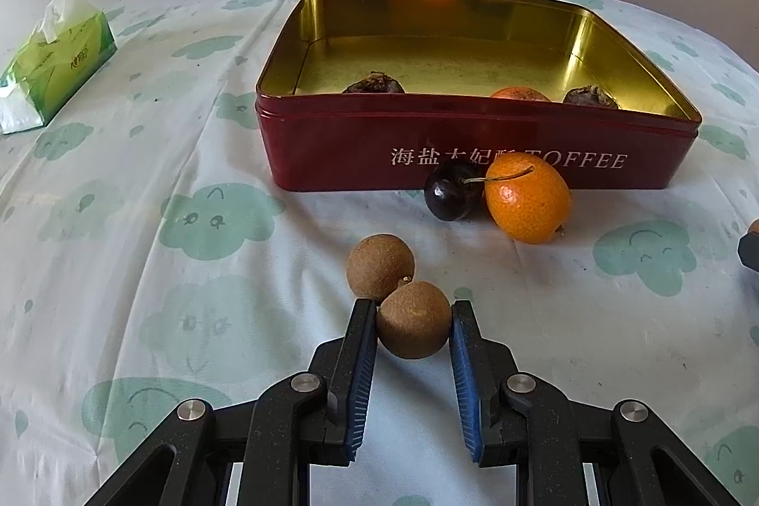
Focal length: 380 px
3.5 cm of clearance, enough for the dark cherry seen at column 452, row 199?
Yep.
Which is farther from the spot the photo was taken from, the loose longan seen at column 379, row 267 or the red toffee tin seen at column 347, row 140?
The red toffee tin.
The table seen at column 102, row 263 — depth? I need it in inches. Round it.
Approx. 5 in.
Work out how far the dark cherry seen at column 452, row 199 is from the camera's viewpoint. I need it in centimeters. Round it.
Approx. 15 cm.
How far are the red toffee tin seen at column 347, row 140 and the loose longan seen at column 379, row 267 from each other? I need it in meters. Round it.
Approx. 0.06 m.
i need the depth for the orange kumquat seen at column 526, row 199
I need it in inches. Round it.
Approx. 6 in.
